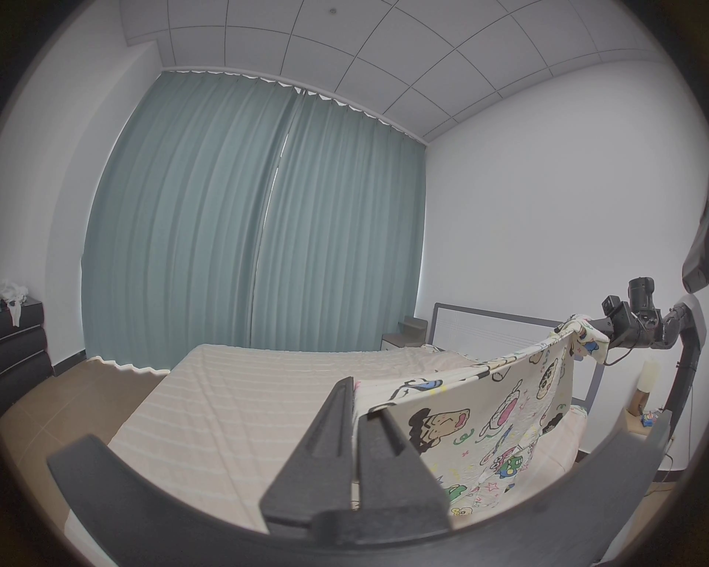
The spot at <295, 194> is farther from the camera than the spot at <518, 225> by 1.2 feet.
The spot at <419, 256> is farther from the camera than the spot at <196, 223> by 3.2 feet.
In the depth comparison of the spot at <503, 353> and the spot at <288, 295>, the closer one is the spot at <503, 353>.
The spot at <489, 286> lies at roughly 4.4 feet from the camera.
The Euclidean distance from the spot at <196, 223> to the spot at <295, 194> measures 2.8 feet.
The straight-line distance between the spot at <288, 295> and the spot at <518, 225> is 6.3 feet.
A string stretched from the spot at <503, 353> to the spot at <489, 286> would measure 1.8 feet.
